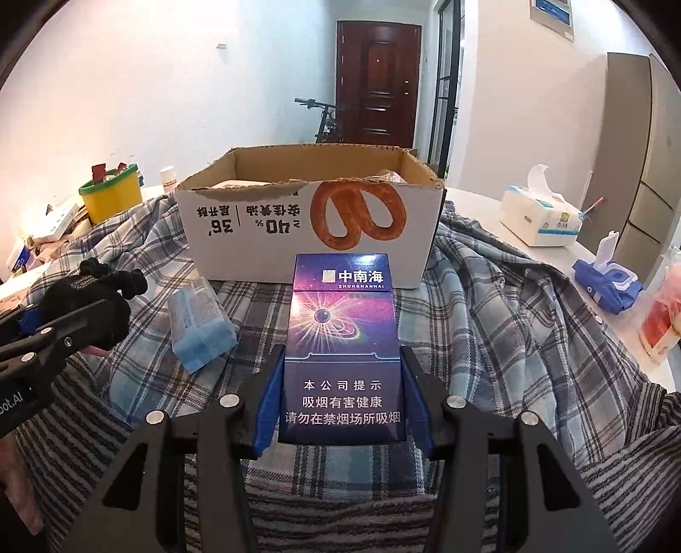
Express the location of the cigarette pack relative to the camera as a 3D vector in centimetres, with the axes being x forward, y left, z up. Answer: [10.8, -0.2, -2.4]
